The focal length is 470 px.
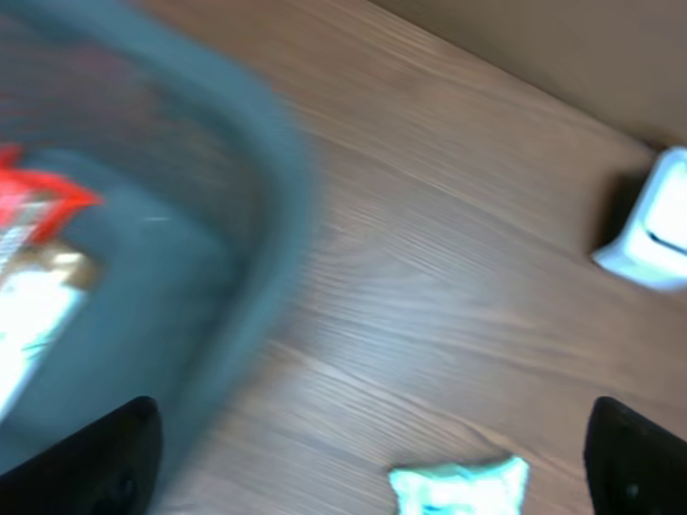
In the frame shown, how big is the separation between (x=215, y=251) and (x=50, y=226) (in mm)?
129

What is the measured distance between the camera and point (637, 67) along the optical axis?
1.453ft

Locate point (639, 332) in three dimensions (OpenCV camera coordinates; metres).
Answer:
(0.333, 0.085, 0.505)

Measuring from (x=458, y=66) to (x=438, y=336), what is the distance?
0.303 m

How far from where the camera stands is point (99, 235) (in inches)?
16.50

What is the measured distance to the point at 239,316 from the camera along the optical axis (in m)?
0.181

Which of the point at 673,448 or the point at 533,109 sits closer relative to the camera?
the point at 673,448

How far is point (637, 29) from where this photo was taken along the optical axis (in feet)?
1.335

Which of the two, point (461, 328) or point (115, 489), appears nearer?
point (115, 489)

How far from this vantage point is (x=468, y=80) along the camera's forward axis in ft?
1.703

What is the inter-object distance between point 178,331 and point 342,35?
0.353 m

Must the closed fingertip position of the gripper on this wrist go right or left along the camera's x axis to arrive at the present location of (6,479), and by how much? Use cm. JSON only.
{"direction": "left", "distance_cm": 5.1}

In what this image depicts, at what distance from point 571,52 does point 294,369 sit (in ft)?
1.401

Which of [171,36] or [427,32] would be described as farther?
[427,32]

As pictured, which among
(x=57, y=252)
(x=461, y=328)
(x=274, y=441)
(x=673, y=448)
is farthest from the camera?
(x=461, y=328)

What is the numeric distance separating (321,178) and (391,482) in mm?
313

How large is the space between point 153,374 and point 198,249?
0.114m

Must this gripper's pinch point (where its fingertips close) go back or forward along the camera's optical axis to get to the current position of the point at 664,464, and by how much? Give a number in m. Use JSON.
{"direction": "back", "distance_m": 0.030}

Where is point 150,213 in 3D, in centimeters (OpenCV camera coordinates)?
(-17.3, -3.9, 42.6)

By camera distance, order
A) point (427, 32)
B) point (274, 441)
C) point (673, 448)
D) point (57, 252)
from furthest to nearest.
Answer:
point (427, 32) → point (274, 441) → point (57, 252) → point (673, 448)

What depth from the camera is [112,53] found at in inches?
8.04

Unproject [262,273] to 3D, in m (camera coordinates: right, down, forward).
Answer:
(-0.032, 0.007, 0.186)

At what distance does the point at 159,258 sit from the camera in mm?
422

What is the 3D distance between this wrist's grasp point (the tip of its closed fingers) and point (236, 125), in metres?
0.143

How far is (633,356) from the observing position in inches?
19.67

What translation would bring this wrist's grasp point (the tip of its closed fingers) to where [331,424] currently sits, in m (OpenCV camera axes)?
(-0.015, 0.128, 0.357)

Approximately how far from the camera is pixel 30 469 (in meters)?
0.069
